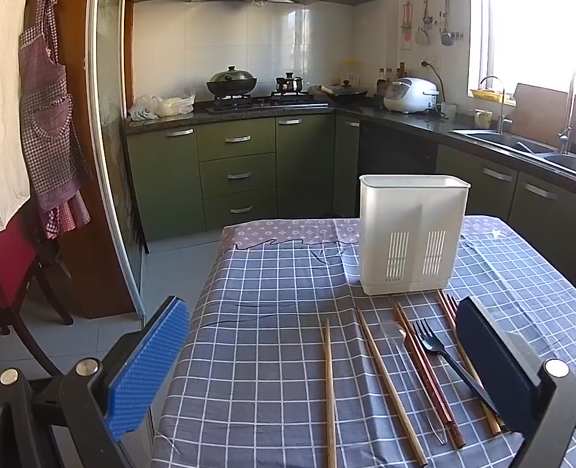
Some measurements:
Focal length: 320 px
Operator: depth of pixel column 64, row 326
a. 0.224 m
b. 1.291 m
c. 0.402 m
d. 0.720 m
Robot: b.
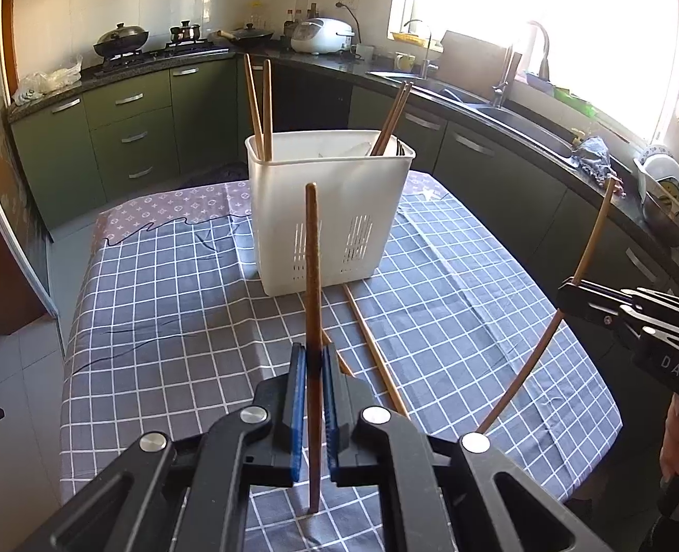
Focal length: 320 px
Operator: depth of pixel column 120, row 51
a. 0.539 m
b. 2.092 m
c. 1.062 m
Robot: c.
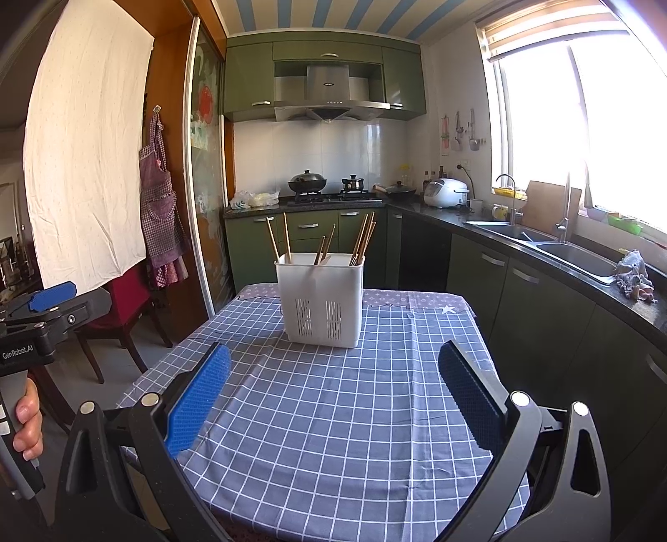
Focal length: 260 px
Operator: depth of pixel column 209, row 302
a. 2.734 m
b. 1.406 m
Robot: b.
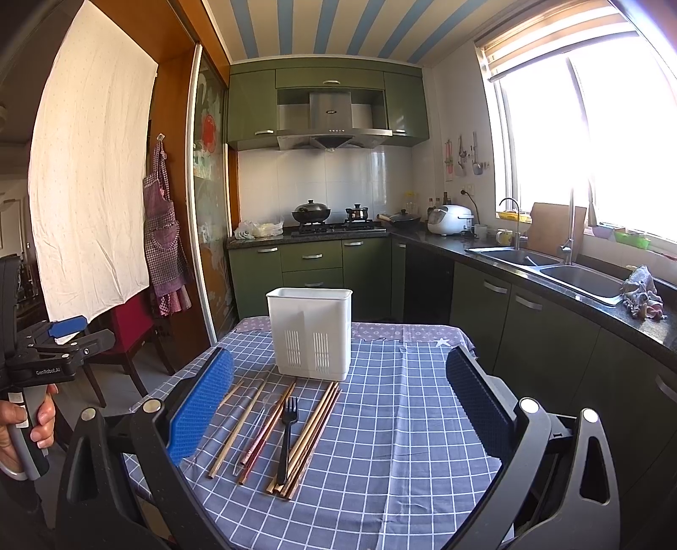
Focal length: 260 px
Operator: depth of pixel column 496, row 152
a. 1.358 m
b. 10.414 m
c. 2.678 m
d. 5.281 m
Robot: a.
